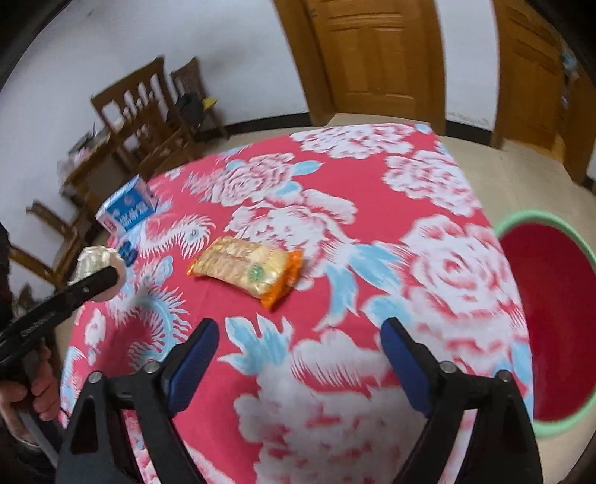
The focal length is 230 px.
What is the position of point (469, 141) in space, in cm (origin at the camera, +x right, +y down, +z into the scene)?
(115.2, -79.4, 106.6)

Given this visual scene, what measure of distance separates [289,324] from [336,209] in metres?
0.115

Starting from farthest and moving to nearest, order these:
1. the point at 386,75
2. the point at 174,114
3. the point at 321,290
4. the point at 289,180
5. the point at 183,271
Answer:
the point at 386,75 > the point at 174,114 > the point at 289,180 > the point at 183,271 > the point at 321,290

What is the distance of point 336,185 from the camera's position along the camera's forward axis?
230 millimetres

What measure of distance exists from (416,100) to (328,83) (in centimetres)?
70.4

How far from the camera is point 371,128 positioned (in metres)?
0.292

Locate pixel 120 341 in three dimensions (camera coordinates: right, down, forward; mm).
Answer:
(-204, 95, 190)

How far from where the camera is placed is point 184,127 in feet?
3.118

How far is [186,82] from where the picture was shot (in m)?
1.396

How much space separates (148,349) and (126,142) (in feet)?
9.221

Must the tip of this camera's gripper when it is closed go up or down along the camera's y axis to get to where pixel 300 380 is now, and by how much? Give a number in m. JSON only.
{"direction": "down", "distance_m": 0.041}

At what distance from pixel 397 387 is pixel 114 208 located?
0.440 meters

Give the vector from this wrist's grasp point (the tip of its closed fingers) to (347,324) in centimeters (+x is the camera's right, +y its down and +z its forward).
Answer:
(3.1, 0.7, 1.6)

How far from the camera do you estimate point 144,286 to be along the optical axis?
0.227m

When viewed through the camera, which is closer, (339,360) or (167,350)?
(339,360)

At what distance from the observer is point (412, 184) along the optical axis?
8.01 inches

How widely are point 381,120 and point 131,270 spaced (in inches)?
70.32

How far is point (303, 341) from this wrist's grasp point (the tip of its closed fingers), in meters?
0.026

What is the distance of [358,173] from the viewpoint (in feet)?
0.766

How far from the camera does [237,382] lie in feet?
0.461

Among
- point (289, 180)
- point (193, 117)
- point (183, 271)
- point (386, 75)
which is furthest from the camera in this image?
point (193, 117)

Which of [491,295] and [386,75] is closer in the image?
[491,295]

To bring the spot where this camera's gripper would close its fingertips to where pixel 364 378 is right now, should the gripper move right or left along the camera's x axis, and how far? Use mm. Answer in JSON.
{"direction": "right", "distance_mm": 39}

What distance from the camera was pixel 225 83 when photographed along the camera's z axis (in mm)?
1443

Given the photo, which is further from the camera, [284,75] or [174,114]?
[284,75]

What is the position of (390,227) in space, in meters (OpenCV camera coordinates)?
(0.077, -0.026, 0.181)

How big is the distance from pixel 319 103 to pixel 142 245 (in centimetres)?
170.7
